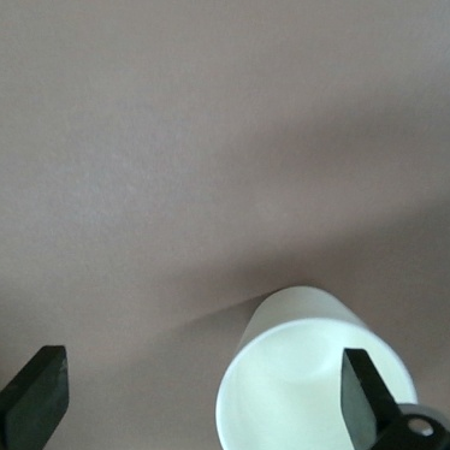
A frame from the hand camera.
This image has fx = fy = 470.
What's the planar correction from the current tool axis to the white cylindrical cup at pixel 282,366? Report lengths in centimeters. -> right: 3.7 cm, down: 3.9 cm
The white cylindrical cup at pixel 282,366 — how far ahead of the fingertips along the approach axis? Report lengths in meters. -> roughly 0.090 m
